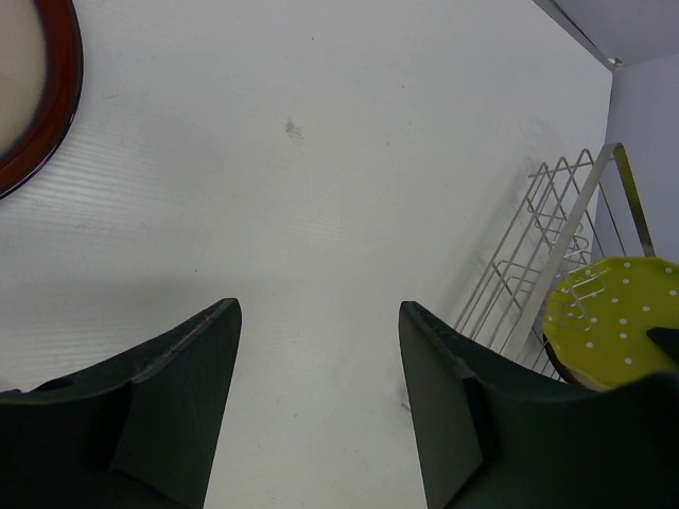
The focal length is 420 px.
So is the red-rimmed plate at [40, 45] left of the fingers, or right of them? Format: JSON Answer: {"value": "left"}
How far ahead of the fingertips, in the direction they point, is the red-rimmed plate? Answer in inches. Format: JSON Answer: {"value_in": 6.0}
